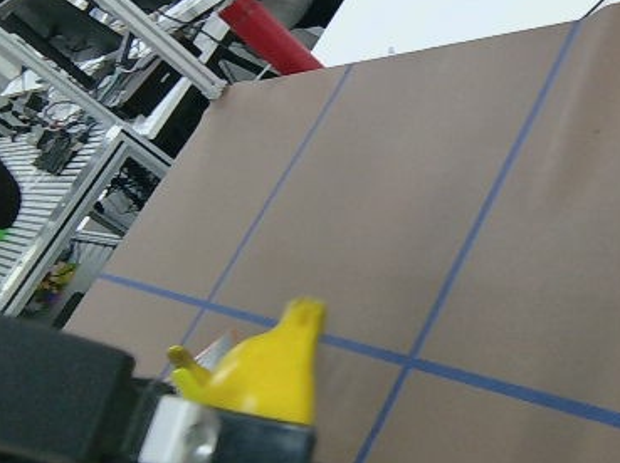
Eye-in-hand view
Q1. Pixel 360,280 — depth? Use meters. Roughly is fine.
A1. About 0.81m

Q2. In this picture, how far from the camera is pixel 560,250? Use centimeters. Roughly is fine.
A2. About 63cm

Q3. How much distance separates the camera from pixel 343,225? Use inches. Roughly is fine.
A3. About 35in

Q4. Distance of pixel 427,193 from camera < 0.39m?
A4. No

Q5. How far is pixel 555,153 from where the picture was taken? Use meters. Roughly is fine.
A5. About 0.70m

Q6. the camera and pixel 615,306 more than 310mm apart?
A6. Yes

